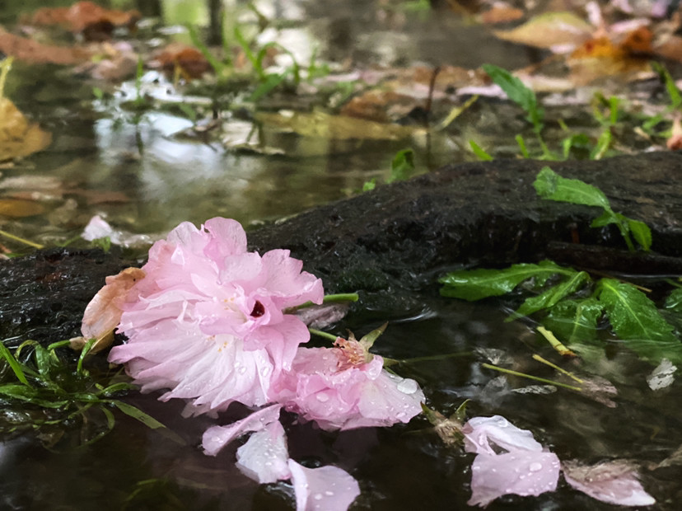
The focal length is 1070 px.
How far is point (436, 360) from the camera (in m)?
0.271
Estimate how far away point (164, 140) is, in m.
0.441
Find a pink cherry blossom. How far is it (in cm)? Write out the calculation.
Location: (214, 318)
Edges: (132, 376), (298, 260)
Span in pixels = sqrt((298 - 132)^2 + (376 - 260)^2) = 203 px
Physical span ≈ 4.6 cm
Depth = focal length * physical span / span in pixels = 1070 * 4.6 / 203 = 24.2 cm
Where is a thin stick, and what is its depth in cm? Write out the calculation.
Location: (530, 377)
Edges: (481, 364), (581, 390)
Span in pixels = sqrt((581 - 481)^2 + (390 - 364)^2) = 103 px
Physical span ≈ 2.6 cm
Depth = focal length * physical span / span in pixels = 1070 * 2.6 / 103 = 27.0 cm
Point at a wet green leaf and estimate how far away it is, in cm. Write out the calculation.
Location: (497, 280)
Edges: (441, 288), (576, 272)
Span in pixels = sqrt((576 - 441)^2 + (288 - 272)^2) = 136 px
Physical span ≈ 3.8 cm
Depth = focal length * physical span / span in pixels = 1070 * 3.8 / 136 = 29.9 cm
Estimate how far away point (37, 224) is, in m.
0.346
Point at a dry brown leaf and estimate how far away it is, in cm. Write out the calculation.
Location: (549, 30)
Edges: (495, 35), (593, 27)
Span in pixels = sqrt((593 - 495)^2 + (35 - 27)^2) = 98 px
Physical span ≈ 6.3 cm
Depth = focal length * physical span / span in pixels = 1070 * 6.3 / 98 = 68.8 cm
